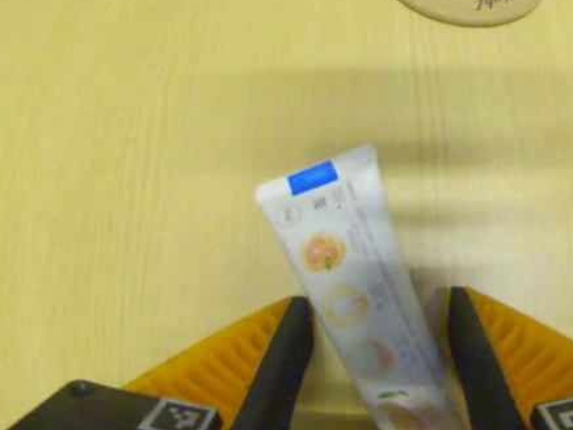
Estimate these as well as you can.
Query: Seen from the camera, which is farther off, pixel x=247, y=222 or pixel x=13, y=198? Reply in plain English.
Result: Pixel x=13, y=198 is further.
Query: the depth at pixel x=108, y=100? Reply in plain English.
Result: 20.8 centimeters, roughly.
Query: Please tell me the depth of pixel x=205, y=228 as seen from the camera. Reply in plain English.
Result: Approximately 17.9 centimeters.
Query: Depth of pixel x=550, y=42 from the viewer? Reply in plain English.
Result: 15.7 centimeters.
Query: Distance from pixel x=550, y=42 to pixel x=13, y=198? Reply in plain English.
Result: Roughly 31.1 centimeters in a straight line.
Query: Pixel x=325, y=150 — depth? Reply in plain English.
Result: Approximately 17.3 centimeters.
